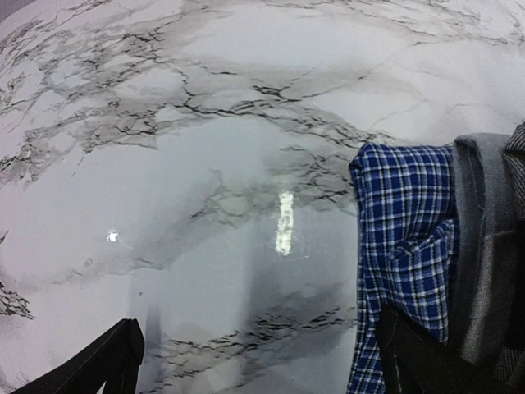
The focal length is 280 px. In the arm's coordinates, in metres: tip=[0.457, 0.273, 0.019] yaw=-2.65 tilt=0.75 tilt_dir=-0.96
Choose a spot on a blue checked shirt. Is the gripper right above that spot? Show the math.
Blue checked shirt: at (408, 238)
Going straight down, the gripper lands at: (261, 332)
Error right in the image ~ 0.054 m
Error up in the image ~ 0.033 m
Image right, in the arm's axes = (cos(yaw), sin(yaw)) = (cos(-2.65), sin(-2.65)) = (-0.882, -0.472)
Image up, in the arm's axes = (-sin(yaw), cos(yaw)) = (0.472, -0.882)
Move = error right * image right + error up * image up = 0.054 * (-0.882, -0.472) + 0.033 * (0.472, -0.882) = (-0.032, -0.055) m
Target = tip + move = (0.457, 0.273) + (-0.032, -0.055) = (0.425, 0.218) m
Distance to move = sqrt((-0.032)**2 + (-0.055)**2) = 0.064 m
Lined up (within 0.02 m)? 0.064 >= 0.02, so no
